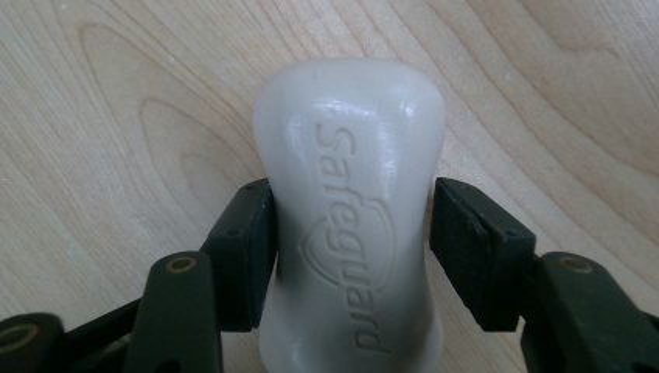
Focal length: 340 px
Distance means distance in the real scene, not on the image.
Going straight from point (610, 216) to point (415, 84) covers 3.5 inches.
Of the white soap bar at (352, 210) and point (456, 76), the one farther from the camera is point (456, 76).
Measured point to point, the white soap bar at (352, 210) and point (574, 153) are 3.4 inches apart.
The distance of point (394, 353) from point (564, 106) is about 3.7 inches.
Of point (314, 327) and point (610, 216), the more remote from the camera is point (610, 216).
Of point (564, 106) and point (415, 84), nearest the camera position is point (415, 84).
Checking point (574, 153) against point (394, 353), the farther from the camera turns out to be point (574, 153).
